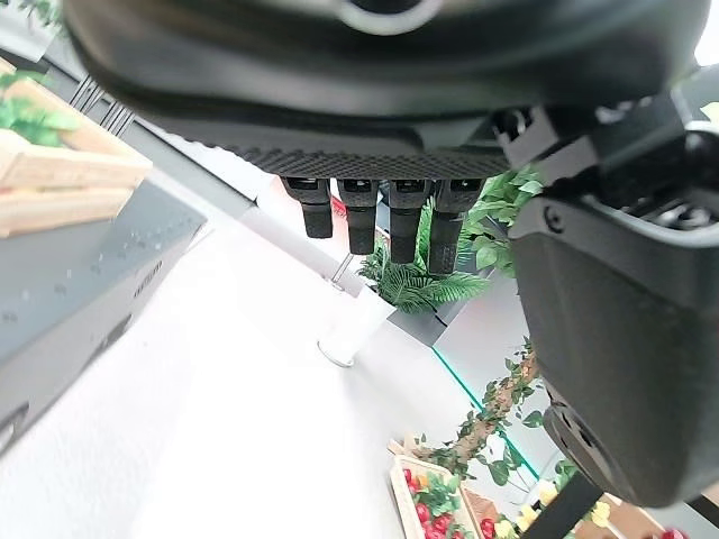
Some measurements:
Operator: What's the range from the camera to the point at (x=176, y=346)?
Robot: 118.1 centimeters
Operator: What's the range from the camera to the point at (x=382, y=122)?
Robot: 5.4 centimeters
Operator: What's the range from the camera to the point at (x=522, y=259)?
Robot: 7.4 centimeters
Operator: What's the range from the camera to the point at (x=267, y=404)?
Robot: 122.8 centimeters
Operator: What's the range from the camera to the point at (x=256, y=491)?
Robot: 88.8 centimeters
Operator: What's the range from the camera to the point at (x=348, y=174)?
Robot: 8.3 centimeters
